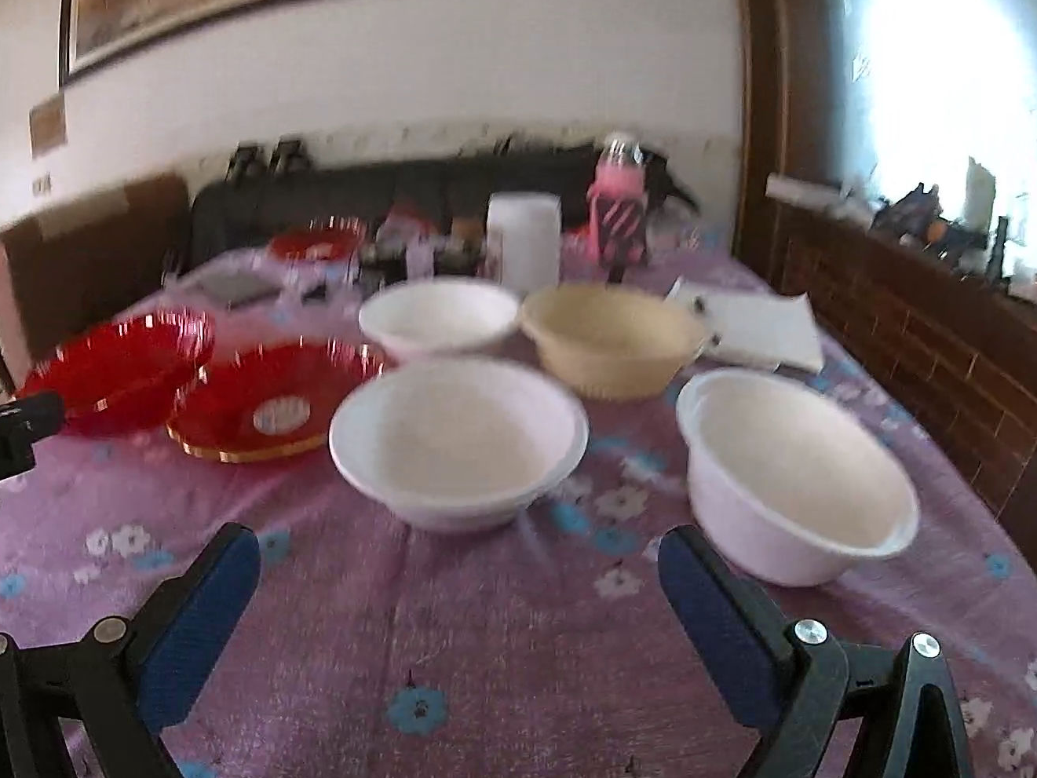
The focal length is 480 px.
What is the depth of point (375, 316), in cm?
39.5
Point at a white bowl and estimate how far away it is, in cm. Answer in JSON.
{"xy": [450, 442], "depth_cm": 29.2}
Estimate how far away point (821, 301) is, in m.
0.978
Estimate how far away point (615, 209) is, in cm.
46.5
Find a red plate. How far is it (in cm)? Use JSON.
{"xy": [268, 403], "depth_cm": 35.2}
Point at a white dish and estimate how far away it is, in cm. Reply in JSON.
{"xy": [442, 315], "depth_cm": 42.7}
